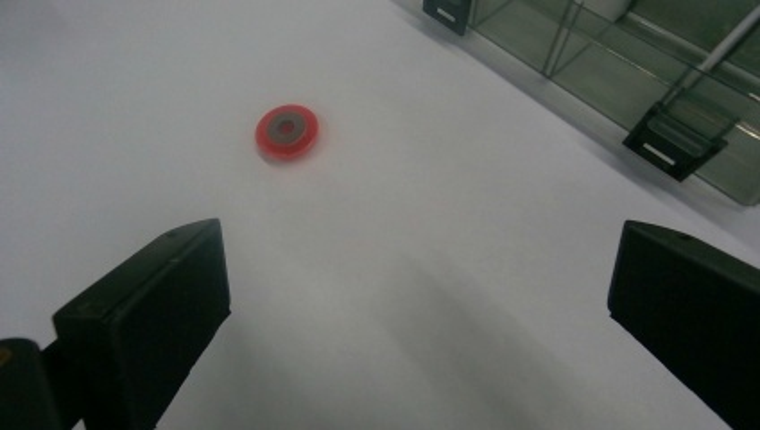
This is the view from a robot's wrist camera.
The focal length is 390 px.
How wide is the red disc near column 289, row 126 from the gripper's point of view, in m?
A grasp on the red disc near column 289, row 126 requires a jaw opening of about 0.028 m.
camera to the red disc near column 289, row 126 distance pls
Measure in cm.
The range from the camera to the red disc near column 289, row 126 is 17.9 cm.
